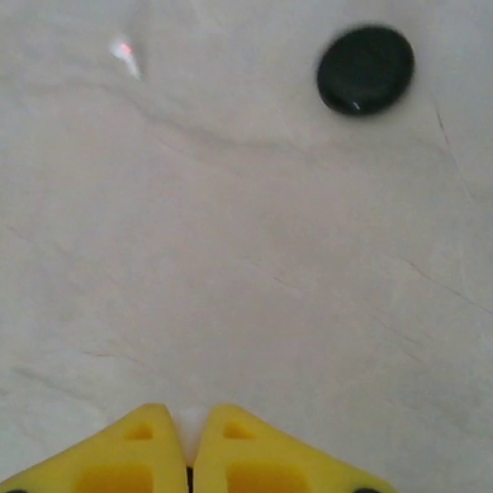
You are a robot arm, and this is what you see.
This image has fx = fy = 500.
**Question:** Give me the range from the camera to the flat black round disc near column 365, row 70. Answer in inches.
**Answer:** around 10.0 inches

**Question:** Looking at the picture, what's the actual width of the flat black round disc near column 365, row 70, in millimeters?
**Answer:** around 47 millimeters

